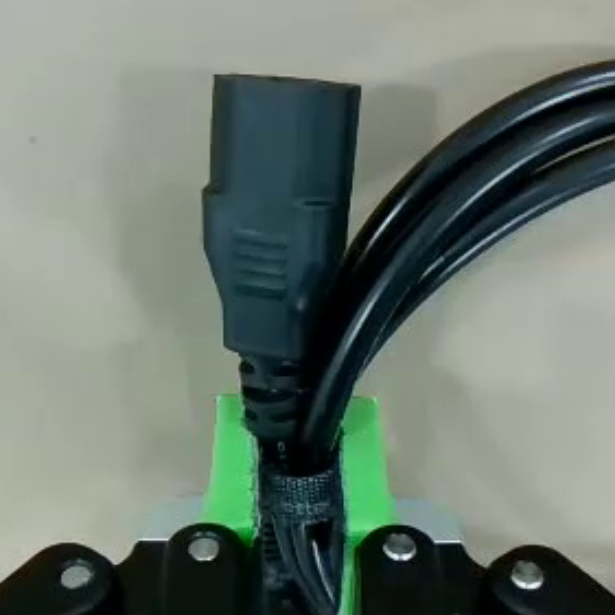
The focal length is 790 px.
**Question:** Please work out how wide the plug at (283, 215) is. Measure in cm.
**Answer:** About 2.1 cm

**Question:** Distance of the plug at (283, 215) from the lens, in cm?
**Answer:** About 11.6 cm

